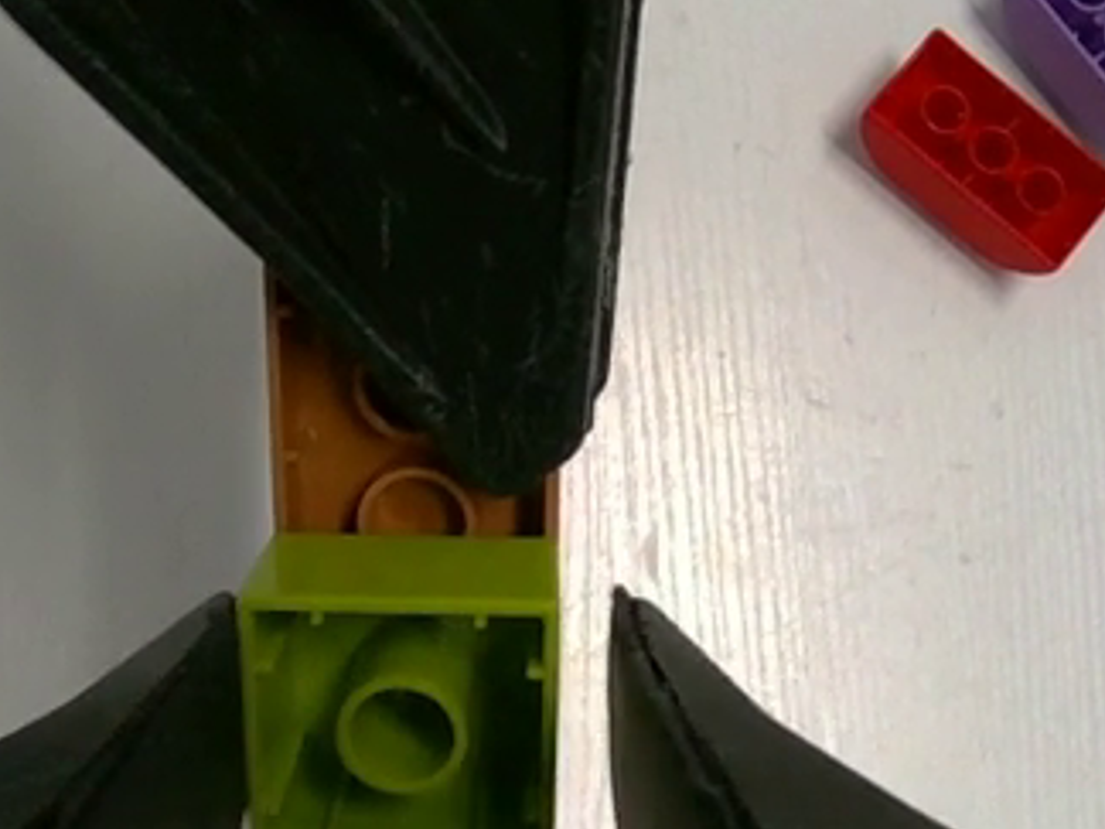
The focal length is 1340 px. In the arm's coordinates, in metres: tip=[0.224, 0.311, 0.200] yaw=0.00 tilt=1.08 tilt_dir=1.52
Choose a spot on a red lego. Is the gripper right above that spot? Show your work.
Red lego: at (960, 144)
Going straight down, the gripper lands at: (432, 629)
Error right in the image ≈ 0.144 m
Error up in the image ≈ 0.141 m
Image right, in the arm's axes = (cos(yaw), sin(yaw)) = (cos(0.00), sin(0.00)) = (1.000, 0.000)
Image up, in the arm's axes = (-sin(yaw), cos(yaw)) = (0.000, 1.000)
Move = error right × image right + error up × image up = 0.144 × (1.000, 0.000) + 0.141 × (0.000, 1.000) = (0.144, 0.141) m
Target = tip + move = (0.224, 0.311) + (0.144, 0.141) = (0.368, 0.452) m
Length of the move = √(0.144² + 0.141²) = 0.202 m
Lined up (within 0.02 m)? 0.202 ≥ 0.02, so no
